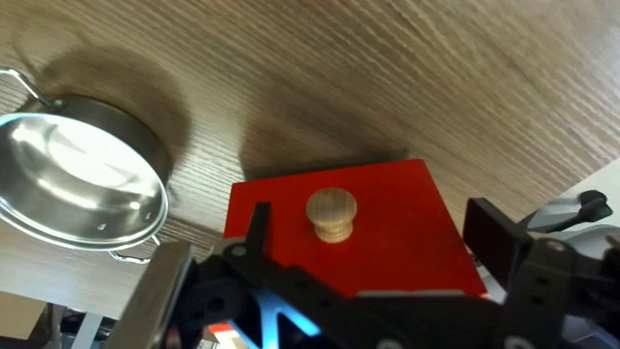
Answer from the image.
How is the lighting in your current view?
The scene is well lit, with soft shadows on the wood and bright reflections inside the metal pot.
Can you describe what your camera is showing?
My dark gripper is over a red, flat-topped object with a round wooden knob, on a wood-grain surface with a shiny metal pot to the left.
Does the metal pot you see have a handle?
Yes, it has wire-like handles.
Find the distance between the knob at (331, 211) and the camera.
16.5 cm
